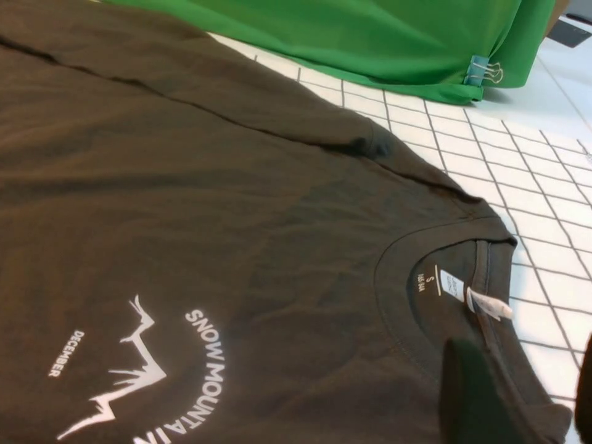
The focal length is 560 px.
1. Can the camera see the collar right now?
yes
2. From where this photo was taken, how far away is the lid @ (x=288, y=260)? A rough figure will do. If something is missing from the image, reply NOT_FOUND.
NOT_FOUND
3. Could you work out the distance between the surface at (x=165, y=121) and the surface at (x=194, y=87)? A rough figure will do.
7 centimetres
4. Length of the straight line joining the surface at (x=7, y=26) and the surface at (x=27, y=111)? A rough figure will do.
14 centimetres
